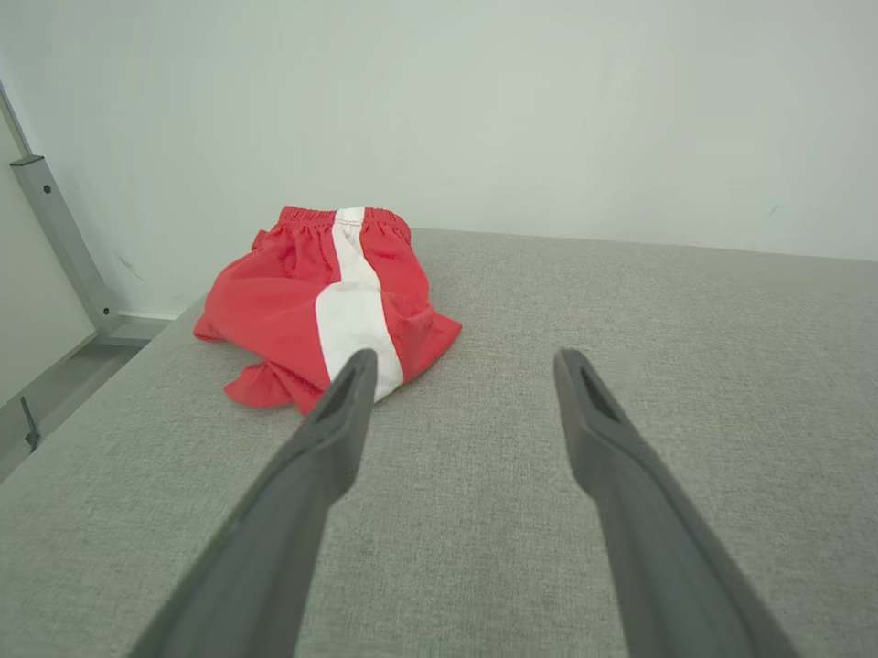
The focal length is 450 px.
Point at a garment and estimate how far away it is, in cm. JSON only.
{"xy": [271, 292], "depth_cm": 27.9}
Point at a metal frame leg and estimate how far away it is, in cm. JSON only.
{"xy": [59, 238], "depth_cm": 67.7}
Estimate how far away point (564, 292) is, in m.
0.351
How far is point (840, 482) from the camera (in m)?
0.214
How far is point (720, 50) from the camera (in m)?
0.510
